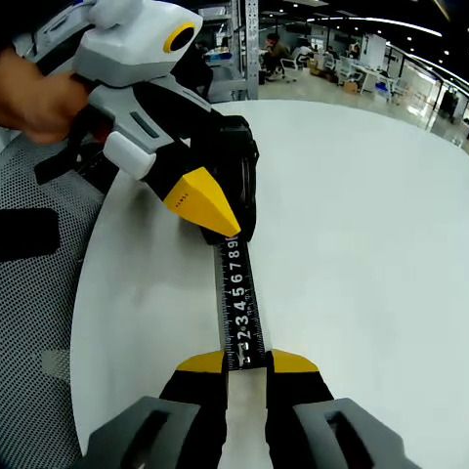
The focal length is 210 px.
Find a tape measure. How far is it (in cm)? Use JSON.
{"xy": [243, 346], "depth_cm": 10.9}
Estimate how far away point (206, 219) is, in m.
0.129
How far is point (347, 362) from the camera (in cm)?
11.8
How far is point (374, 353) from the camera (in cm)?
12.0
